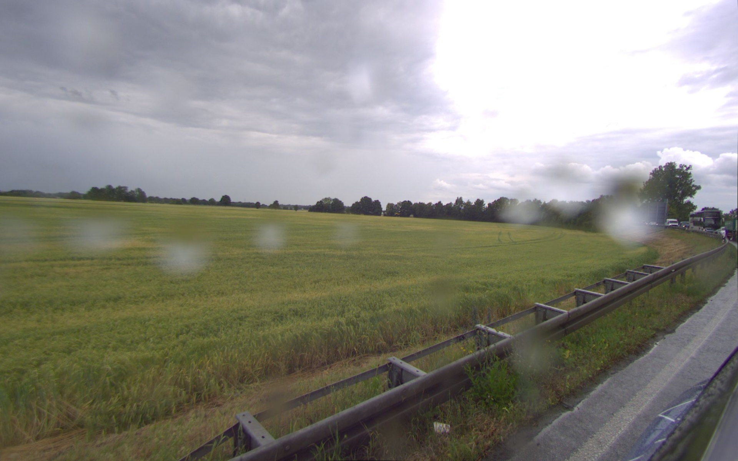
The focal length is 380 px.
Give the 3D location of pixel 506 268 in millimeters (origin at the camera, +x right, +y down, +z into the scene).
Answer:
(7116, 2046, 19134)

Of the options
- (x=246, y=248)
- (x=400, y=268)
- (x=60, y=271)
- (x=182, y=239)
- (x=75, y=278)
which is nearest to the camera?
(x=75, y=278)

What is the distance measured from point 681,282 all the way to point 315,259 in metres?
14.6

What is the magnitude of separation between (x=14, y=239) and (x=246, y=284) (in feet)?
64.1

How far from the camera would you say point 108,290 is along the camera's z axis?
996cm

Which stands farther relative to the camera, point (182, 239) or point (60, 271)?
point (182, 239)

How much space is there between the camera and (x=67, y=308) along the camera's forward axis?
329 inches

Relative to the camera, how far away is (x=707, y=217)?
66.3 metres

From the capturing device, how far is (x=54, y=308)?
27.5 feet

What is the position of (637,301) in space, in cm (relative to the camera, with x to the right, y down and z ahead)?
(497, 133, 695)

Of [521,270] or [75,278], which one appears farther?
[521,270]

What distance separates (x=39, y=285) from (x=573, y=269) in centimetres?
2134

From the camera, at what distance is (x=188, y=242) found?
2484 centimetres

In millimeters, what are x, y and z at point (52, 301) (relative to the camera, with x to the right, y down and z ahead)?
(-7111, 1651, 8710)

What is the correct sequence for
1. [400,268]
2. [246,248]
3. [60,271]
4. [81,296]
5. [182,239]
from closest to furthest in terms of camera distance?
[81,296] → [60,271] → [400,268] → [246,248] → [182,239]

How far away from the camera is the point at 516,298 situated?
1139cm

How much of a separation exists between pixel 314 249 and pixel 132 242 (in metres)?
11.0

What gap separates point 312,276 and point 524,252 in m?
22.4

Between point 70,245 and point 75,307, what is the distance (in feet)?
48.1

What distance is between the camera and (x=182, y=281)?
39.3 ft

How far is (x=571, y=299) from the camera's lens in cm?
1171

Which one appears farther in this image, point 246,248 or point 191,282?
point 246,248

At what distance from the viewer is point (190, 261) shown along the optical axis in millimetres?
16887
